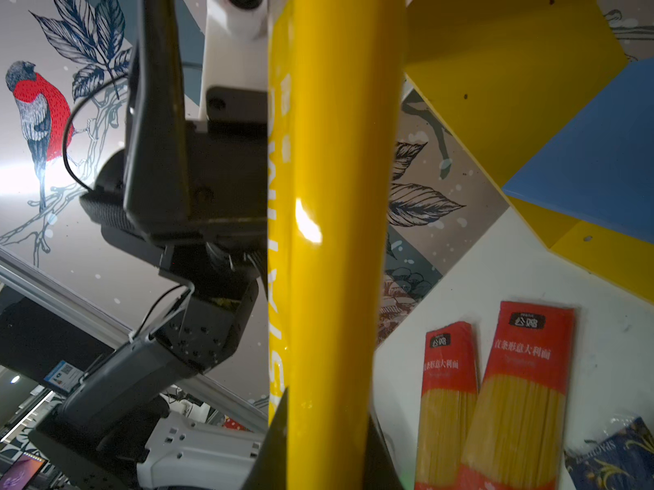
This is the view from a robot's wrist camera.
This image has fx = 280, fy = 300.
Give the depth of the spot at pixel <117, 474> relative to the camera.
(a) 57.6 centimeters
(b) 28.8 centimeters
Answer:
b
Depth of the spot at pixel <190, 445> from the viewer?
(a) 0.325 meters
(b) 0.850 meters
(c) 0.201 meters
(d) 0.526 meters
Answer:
a
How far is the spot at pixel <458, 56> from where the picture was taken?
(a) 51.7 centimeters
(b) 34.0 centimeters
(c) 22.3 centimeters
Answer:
b
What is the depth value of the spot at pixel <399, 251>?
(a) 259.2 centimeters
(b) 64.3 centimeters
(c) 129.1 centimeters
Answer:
b
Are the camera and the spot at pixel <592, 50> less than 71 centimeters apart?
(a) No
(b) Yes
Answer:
b
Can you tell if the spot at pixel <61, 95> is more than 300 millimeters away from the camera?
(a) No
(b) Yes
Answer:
b
